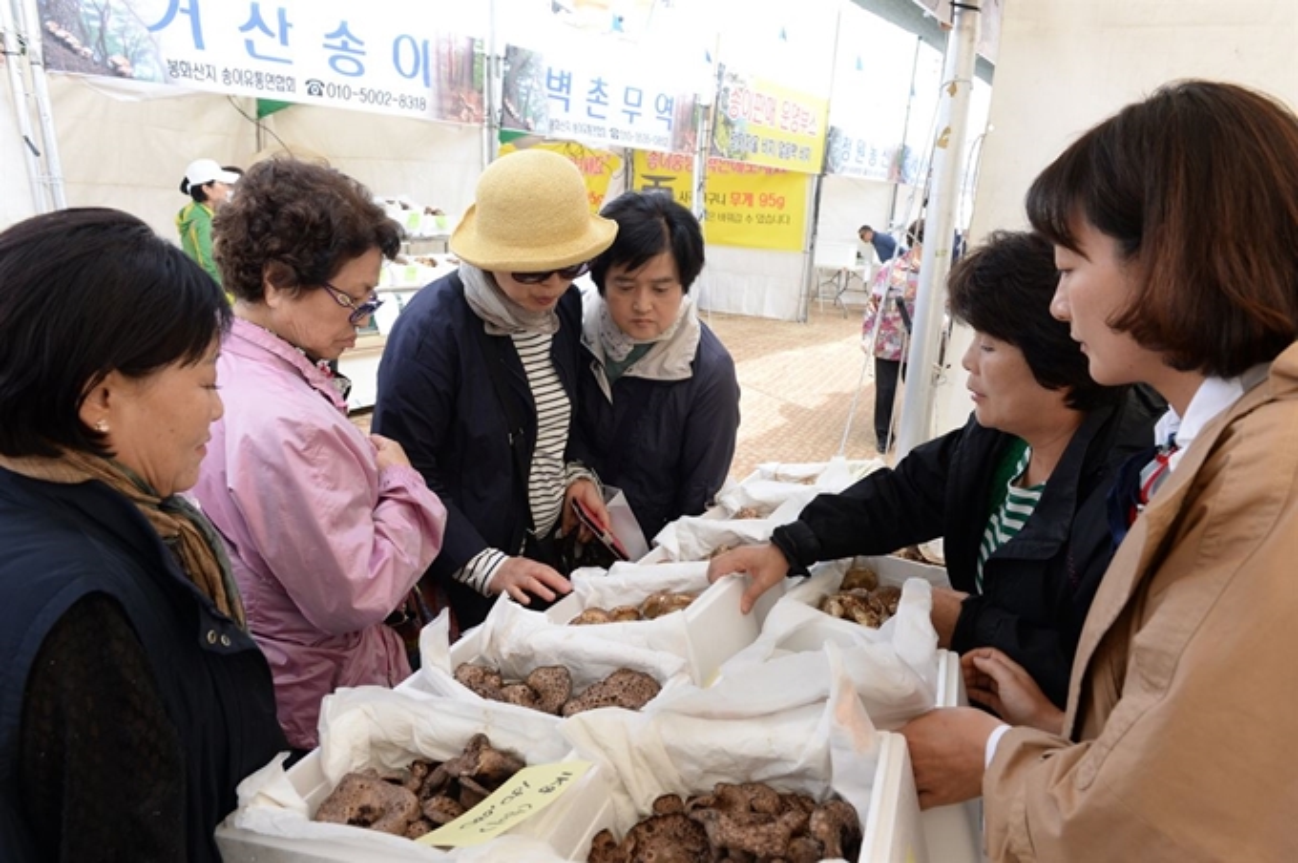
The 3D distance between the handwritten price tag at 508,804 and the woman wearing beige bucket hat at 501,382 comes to 0.97 meters.
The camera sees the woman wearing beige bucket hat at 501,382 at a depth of 1.98 meters.
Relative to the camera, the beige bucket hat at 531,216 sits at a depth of 1.89 meters.
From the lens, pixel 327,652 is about 1.63 meters away.
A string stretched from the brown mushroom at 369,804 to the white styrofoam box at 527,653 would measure 0.37 meters.
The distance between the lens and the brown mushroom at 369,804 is 1.22 meters.
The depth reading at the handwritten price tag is 1.15 meters.
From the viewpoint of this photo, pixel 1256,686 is 0.93 meters away.
